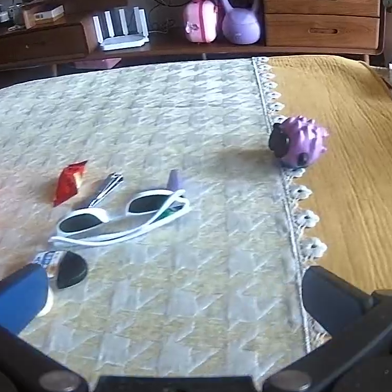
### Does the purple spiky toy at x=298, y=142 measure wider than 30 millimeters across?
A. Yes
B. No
A

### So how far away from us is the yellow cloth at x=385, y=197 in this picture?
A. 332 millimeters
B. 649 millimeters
A

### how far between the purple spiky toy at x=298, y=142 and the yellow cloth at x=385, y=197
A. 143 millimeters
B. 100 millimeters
B

